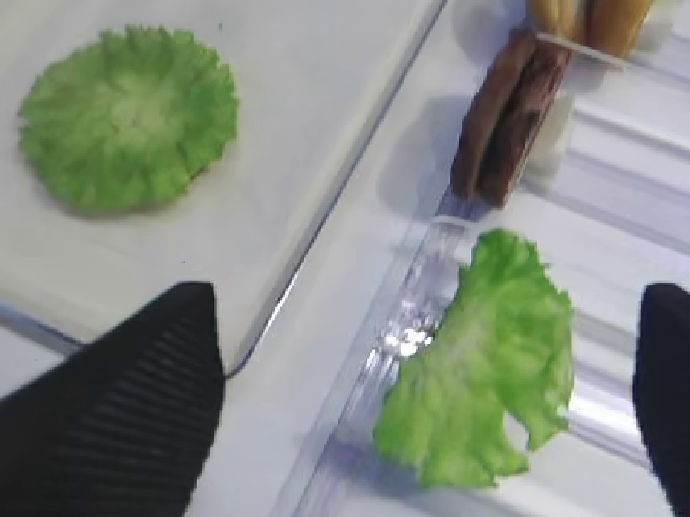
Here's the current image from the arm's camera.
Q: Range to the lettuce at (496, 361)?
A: about 30.5 cm
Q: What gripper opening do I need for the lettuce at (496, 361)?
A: about 6.5 cm
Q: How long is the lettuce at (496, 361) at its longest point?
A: about 9.2 cm
